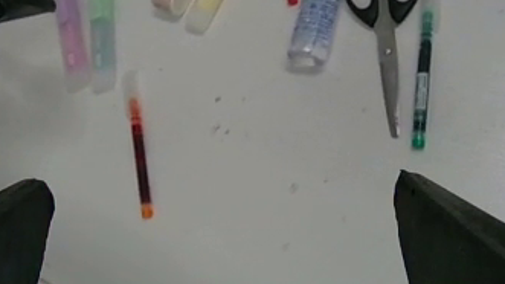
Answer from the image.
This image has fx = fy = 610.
(1) Would nudging the scissors a little to the left in the camera's view make the gap between the scissors and the gripper larger or smaller?
A: larger
B: smaller
Solution: B
(2) Is the scissors neither left of the centre nor in the exact middle of the photo?
A: no
B: yes
Solution: B
